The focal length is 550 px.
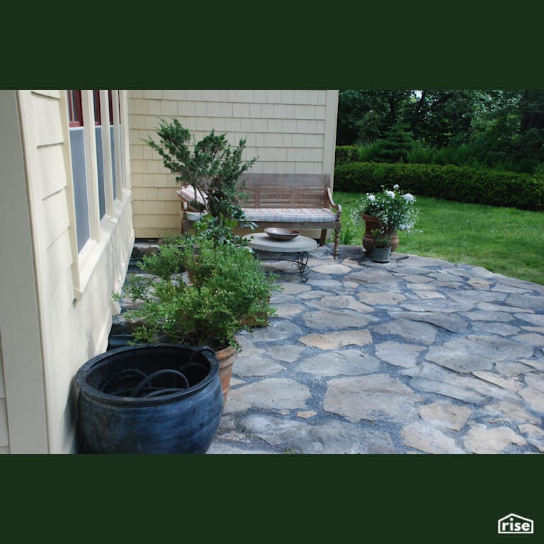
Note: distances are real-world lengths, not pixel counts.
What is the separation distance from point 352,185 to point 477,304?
9455 mm

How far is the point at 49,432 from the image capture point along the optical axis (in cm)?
205

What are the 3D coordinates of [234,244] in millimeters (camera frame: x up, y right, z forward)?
(203, -276, 4125)

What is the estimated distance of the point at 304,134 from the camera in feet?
23.8

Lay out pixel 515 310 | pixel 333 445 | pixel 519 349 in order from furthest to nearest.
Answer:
1. pixel 515 310
2. pixel 519 349
3. pixel 333 445

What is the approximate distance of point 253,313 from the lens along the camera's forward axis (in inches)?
121

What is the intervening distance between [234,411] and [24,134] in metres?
1.91

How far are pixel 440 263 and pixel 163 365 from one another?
4943 mm

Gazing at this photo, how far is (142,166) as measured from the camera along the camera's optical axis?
278 inches

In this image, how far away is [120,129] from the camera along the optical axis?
5.68 meters

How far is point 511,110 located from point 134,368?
13.6m

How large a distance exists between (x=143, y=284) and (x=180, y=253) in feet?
0.97

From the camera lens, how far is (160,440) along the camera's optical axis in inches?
86.1

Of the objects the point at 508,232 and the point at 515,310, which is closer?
the point at 515,310

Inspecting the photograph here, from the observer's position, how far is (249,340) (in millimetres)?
4230

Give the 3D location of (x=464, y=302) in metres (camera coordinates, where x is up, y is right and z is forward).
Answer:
(-0.29, 1.82, 5.27)

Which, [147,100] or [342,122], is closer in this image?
[147,100]

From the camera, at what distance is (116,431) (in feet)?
7.13

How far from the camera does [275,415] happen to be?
3.10 m

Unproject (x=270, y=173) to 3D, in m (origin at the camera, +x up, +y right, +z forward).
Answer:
(1.29, -0.02, 7.31)

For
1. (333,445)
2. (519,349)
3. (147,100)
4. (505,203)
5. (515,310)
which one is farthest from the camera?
(505,203)

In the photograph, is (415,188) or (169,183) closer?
(169,183)

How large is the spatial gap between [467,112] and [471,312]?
45.2ft
